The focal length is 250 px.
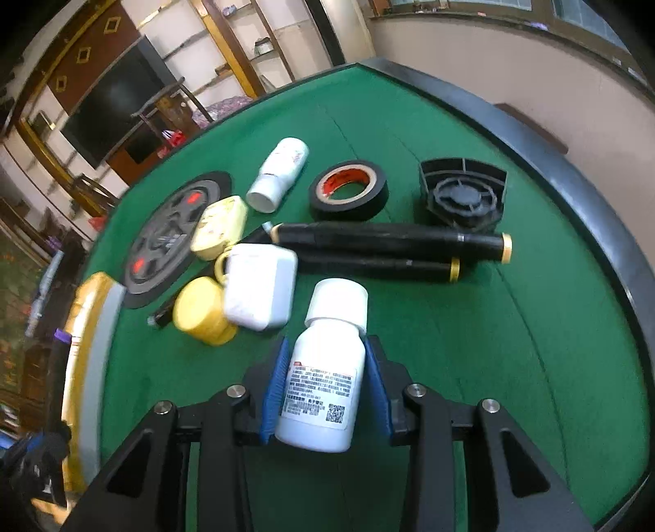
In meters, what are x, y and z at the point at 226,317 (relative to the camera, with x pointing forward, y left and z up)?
(0.137, 0.058, -0.024)

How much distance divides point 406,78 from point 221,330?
16.02 inches

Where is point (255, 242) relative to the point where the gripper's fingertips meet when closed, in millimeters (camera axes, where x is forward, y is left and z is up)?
(41, 50, 60)

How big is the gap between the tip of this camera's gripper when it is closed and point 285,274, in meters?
0.04

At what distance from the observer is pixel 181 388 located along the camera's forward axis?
147mm

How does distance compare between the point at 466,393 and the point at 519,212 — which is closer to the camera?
the point at 466,393

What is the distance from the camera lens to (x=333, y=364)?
0.291 feet

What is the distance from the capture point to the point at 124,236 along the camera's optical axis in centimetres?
35.7

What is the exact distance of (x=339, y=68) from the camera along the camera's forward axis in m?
0.44

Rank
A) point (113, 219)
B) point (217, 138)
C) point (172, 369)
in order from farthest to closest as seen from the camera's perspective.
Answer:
point (113, 219) → point (217, 138) → point (172, 369)

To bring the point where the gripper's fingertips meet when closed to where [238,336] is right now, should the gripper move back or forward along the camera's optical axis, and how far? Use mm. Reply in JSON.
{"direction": "forward", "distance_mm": 24}

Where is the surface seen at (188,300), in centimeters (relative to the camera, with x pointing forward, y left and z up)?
(13.9, 8.5, -1.6)

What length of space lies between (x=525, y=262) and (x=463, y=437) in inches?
4.10

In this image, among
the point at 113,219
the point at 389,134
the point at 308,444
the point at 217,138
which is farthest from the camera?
the point at 113,219

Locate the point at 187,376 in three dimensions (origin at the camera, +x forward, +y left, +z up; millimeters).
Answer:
(151, 100, -72)

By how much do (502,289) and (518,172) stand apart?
0.357 ft

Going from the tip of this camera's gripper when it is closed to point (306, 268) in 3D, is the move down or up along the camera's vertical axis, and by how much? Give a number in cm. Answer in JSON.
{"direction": "up", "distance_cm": 4.1}

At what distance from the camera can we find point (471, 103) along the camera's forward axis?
199 millimetres

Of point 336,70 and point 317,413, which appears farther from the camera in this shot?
point 336,70

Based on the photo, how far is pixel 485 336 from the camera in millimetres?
103

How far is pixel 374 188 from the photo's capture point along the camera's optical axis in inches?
6.23

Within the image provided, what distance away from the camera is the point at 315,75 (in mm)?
467

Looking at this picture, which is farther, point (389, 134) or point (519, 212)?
point (389, 134)

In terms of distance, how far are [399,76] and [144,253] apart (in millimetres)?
459

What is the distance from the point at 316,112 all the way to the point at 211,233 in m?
0.24

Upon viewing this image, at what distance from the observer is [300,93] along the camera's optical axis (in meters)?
0.40

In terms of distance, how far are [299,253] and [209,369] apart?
98 millimetres
